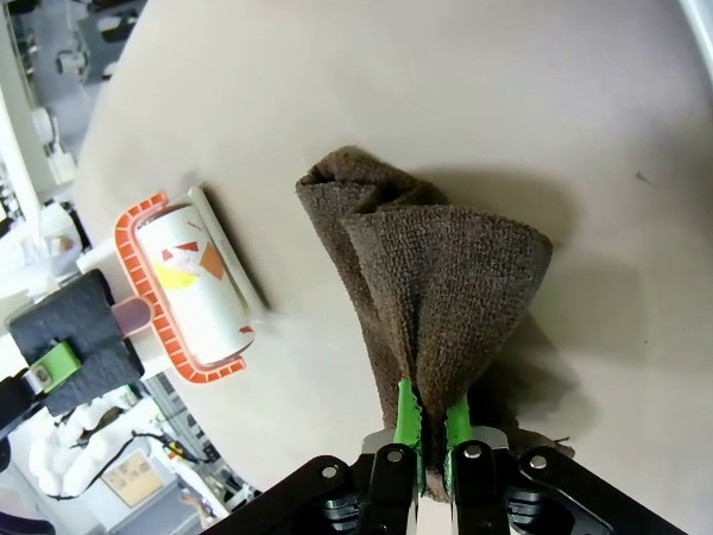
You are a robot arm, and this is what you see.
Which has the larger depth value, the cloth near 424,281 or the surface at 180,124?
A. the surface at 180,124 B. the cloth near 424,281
A.
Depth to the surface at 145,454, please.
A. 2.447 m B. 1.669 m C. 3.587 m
A.
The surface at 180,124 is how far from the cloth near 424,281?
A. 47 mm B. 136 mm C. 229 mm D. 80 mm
C.
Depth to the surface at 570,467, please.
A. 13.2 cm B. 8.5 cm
B.
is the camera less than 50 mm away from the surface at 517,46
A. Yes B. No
B.
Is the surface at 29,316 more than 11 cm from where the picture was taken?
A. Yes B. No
A.
